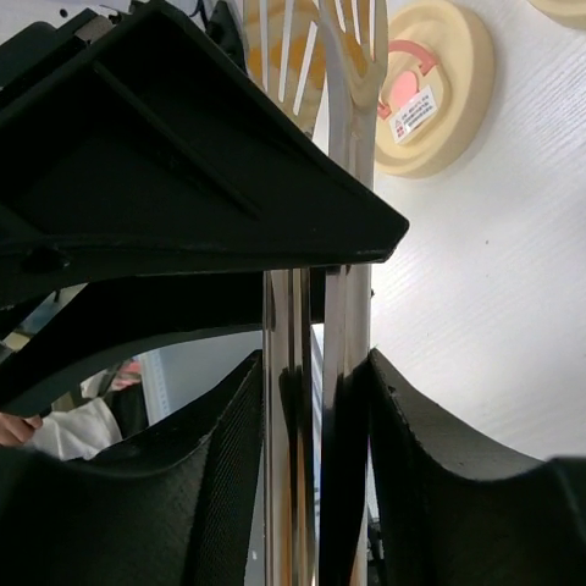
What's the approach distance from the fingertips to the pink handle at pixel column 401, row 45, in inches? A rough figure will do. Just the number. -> 11
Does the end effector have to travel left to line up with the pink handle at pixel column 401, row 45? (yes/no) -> no
